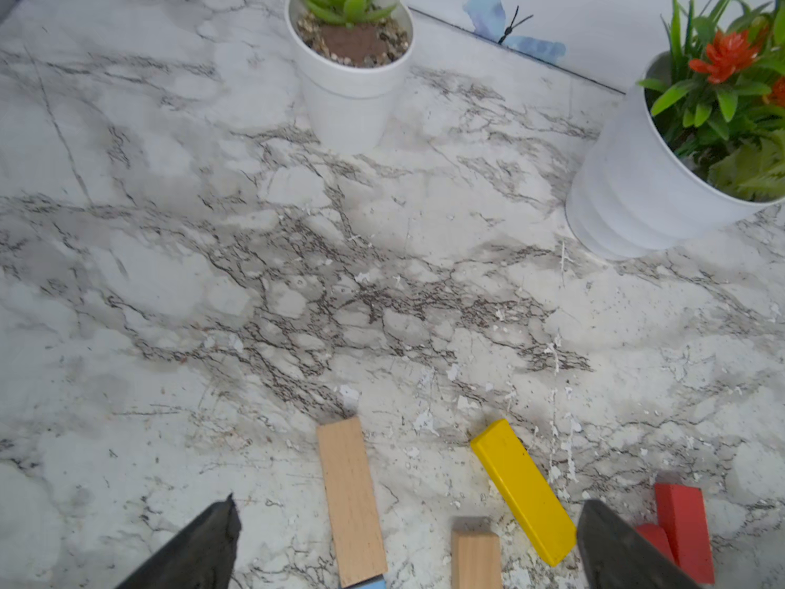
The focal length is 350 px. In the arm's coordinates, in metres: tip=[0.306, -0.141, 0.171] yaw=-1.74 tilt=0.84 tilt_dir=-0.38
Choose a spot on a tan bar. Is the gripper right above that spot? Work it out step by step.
Tan bar: pixel (352, 499)
Spot straight below the gripper: (348, 478)
Offset right in the image ≈ 0.003 m
Offset up in the image ≈ -0.012 m
Image right, in the arm's axes = (cos(yaw), sin(yaw)) = (cos(-1.74), sin(-1.74)) = (-0.168, -0.986)
Image up, in the arm's axes = (-sin(yaw), cos(yaw)) = (0.986, -0.168)
Move = offset right * image right + offset up * image up = 0.003 * (-0.168, -0.986) + (-0.012) * (0.986, -0.168) = (-0.012, -0.001) m
New position = tip + move = (0.306, -0.141) + (-0.012, -0.001) = (0.294, -0.142) m
Distance to move = sqrt((-0.012)^2 + (-0.001)^2) = 0.012 m
Lined up (within 0.02 m)? 0.012 < 0.02, so yes
